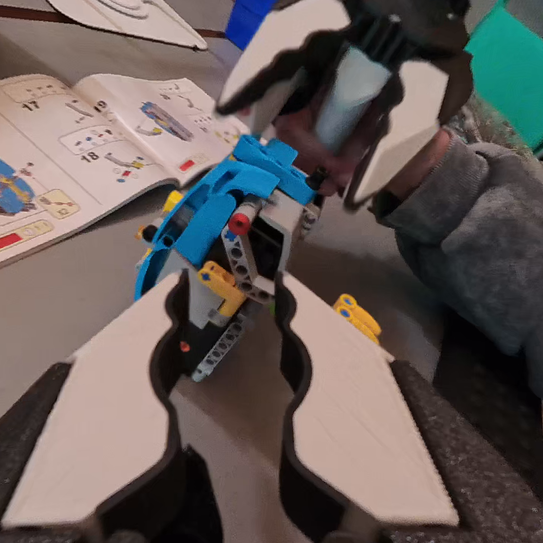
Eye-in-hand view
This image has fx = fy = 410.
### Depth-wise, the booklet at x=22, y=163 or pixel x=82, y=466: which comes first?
pixel x=82, y=466

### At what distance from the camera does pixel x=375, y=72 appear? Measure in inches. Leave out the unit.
9.6

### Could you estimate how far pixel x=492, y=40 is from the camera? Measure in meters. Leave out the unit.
1.416

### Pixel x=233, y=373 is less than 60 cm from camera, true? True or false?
true

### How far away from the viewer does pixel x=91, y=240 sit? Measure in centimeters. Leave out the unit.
25.9

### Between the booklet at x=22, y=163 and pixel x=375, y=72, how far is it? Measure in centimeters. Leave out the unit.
22.0

